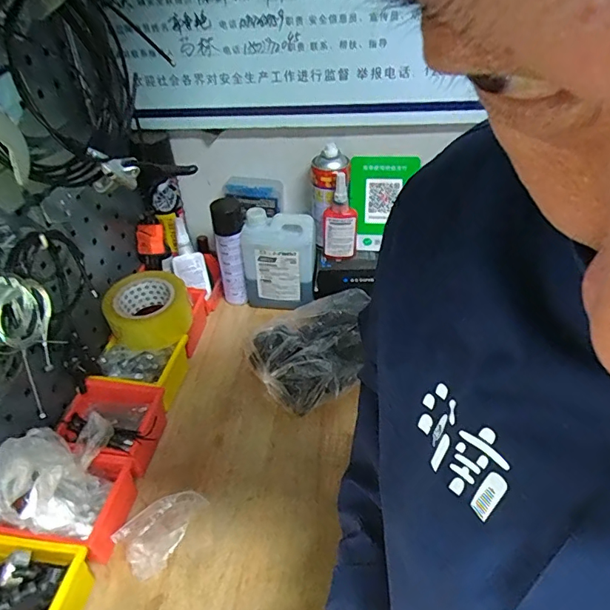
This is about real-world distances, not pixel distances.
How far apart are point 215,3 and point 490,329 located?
614 mm

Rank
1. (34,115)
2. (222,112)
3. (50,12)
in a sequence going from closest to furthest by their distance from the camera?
(50,12) < (34,115) < (222,112)

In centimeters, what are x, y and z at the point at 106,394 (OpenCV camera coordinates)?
(-27.6, 12.5, 66.2)

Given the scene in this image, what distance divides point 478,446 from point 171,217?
0.729 metres

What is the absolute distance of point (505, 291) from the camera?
0.230 metres

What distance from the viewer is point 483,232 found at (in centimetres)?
24.9

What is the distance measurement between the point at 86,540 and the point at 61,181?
1.375ft

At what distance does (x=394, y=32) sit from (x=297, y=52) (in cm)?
13.5

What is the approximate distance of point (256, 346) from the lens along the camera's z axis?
0.719 metres

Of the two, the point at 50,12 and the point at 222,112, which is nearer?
the point at 50,12

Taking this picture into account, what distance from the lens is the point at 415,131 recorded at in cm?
72.5

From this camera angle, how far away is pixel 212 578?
1.735 feet

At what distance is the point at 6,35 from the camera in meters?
0.428

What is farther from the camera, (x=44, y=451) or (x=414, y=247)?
(x=44, y=451)

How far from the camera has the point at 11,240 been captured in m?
0.533

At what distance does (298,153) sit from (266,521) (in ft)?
1.838

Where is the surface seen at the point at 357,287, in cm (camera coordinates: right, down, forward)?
(8.9, -3.0, 80.9)

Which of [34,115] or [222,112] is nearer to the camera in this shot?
[34,115]

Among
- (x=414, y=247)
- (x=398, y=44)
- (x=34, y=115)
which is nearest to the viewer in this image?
(x=414, y=247)

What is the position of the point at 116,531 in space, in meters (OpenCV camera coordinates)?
(-0.215, 0.258, 0.540)

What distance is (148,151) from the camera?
0.737 metres

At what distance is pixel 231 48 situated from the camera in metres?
0.673

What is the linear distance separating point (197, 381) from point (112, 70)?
1.539 feet
